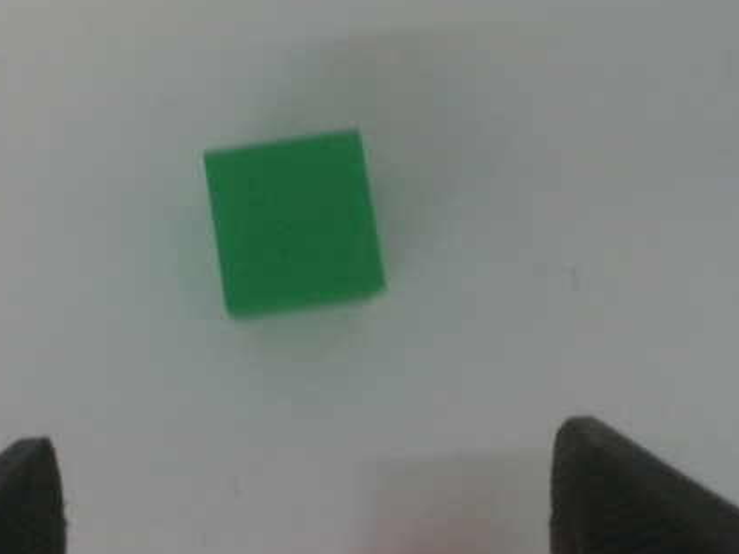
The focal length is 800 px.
**Is the spot at pixel (x=192, y=547) less than 10cm away from where the picture was taken?
[A] No
[B] Yes**
[A] No

**I'd like the distance from the camera to the spot at pixel (x=597, y=123).
[A] 31.6cm
[B] 7.4cm
[C] 15.3cm
[D] 3.6cm**
[A] 31.6cm

**Straight-line distance, the spot at pixel (x=718, y=0) to the spot at pixel (x=192, y=547)?
[A] 13.7cm
[B] 28.7cm**
[B] 28.7cm

**How far away does the spot at pixel (x=482, y=233) sit from the point where this was shot?
[A] 30.6cm
[B] 15.1cm**
[A] 30.6cm

**Are the camera and the spot at pixel (x=123, y=549) separated by more than 19cm?
[A] Yes
[B] No**
[A] Yes

**Distance of the spot at pixel (x=231, y=471) from the lens?
[A] 13.2cm
[B] 19.4cm
[C] 28.7cm**
[C] 28.7cm

